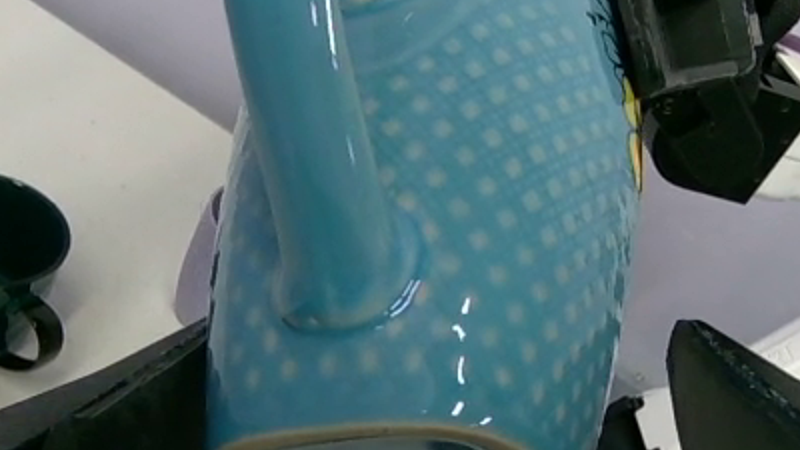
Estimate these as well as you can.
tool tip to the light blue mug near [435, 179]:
50 millimetres
